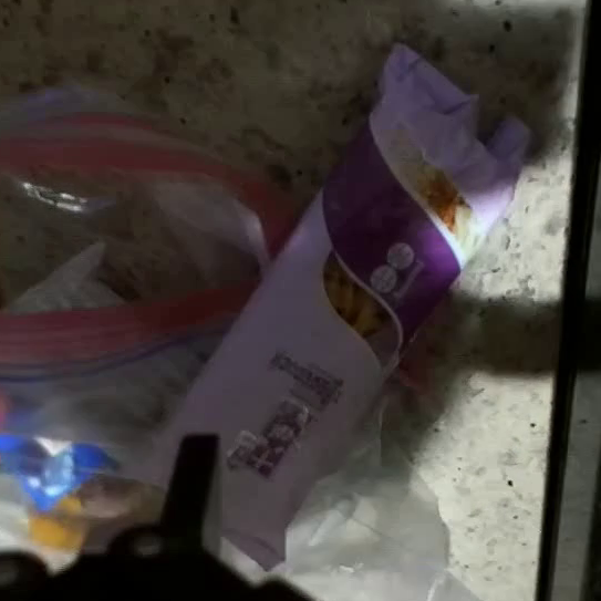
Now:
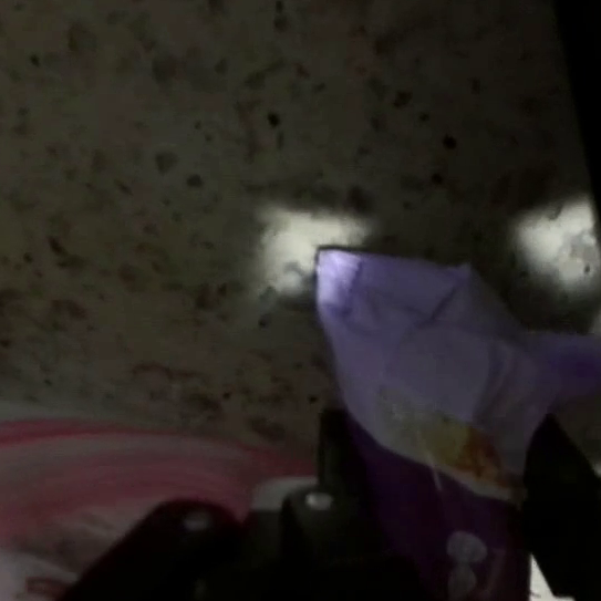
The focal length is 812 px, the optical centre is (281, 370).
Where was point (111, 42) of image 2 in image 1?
out of view
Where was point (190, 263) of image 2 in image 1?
[313, 58]
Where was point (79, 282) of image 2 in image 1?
[235, 48]
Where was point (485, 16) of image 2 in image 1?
out of view
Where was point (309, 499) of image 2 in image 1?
on the gripper
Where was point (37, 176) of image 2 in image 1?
out of view
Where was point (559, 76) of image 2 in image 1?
[583, 1]
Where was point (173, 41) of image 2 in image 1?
out of view
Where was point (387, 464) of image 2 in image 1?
moved
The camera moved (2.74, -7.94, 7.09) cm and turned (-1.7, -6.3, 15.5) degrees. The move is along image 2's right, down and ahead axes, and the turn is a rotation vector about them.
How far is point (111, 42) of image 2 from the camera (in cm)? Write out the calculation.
Same point in image 1: out of view, so can't triangulate
Depth ≈ 13.6 cm
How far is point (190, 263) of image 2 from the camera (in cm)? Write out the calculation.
Same point in image 1: (313, 58)
Lens distortion: small
Without the rotation = (313, 58) rotated by (1.7, 6.3, -15.5) degrees = (313, 19)
Shift in y = 19 − 263 = -244 px
Pixels from centre = 19 − 370 = -351 px
Depth = (focal length × move down − pixels from centre × move ahead) ÷ shift = (812 × (-7.94) − (-351) × 7.09) ÷ (-244) = (-6447.28 − (-2488.59)) ÷ (-244) = -3958.69 ÷ (-244) = 16.2 cm
